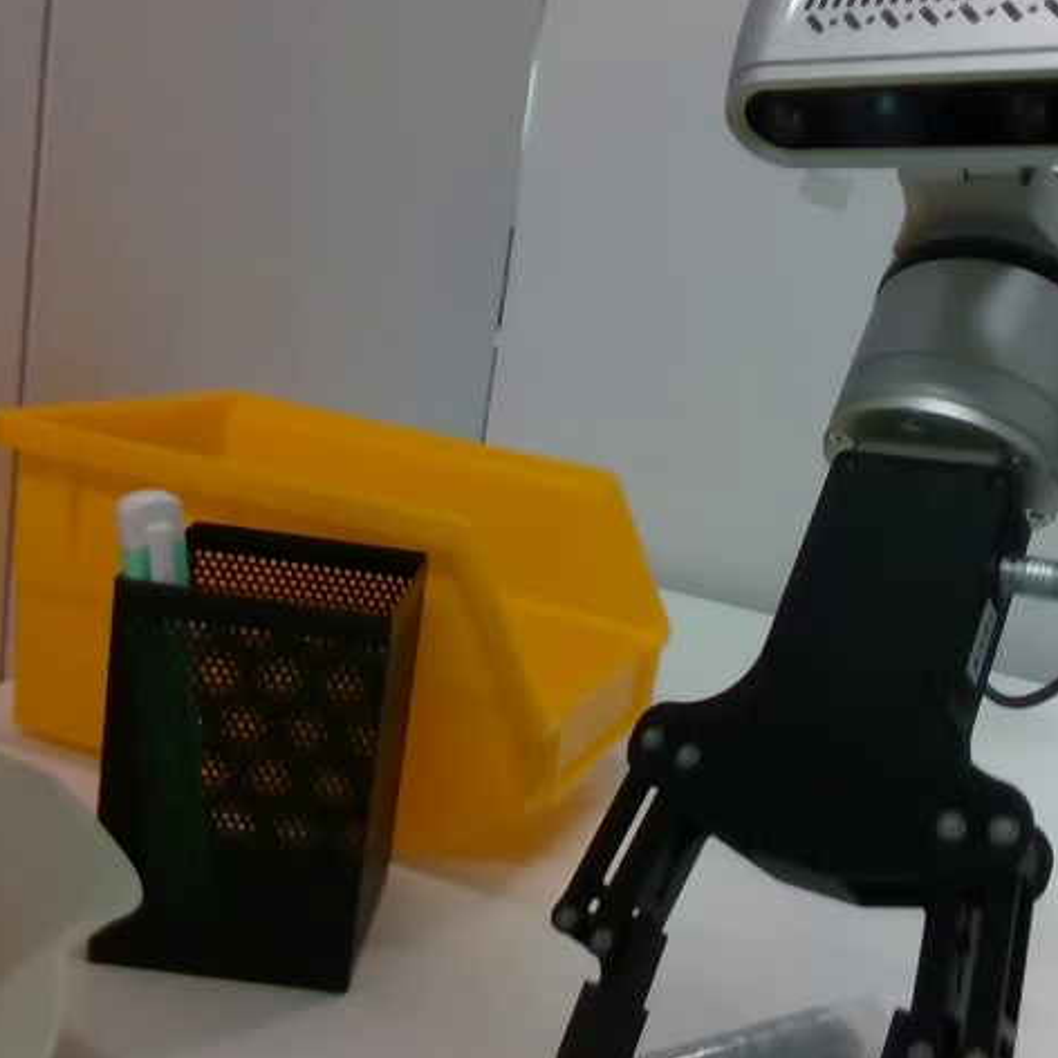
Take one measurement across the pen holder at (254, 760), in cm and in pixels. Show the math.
Actual size ≈ 12.9 cm
Opposite edges: (220, 978), (276, 534)
Size in pixels = sqrt((276 - 220)^2 + (978 - 534)^2) = 448 px
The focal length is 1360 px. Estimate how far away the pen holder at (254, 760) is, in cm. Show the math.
Depth = focal length * actual size / size in pixels = 1360 * 12.9 / 448 = 39.2 cm
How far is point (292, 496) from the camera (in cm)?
43.8
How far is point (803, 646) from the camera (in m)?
0.275
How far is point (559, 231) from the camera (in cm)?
88.3
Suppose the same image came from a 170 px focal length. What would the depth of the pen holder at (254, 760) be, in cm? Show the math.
Depth = focal length * actual size / size in pixels = 170 * 12.9 / 448 = 4.9 cm
